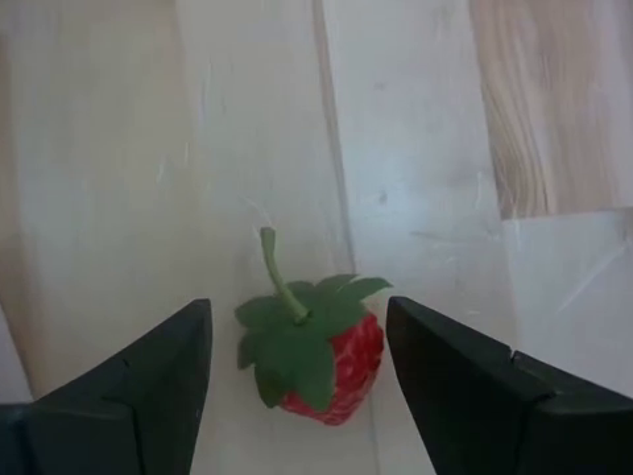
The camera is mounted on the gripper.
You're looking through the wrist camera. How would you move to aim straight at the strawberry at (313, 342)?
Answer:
Translate 0.002m to the right and 0.005m down.
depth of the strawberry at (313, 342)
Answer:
Around 0.106m.
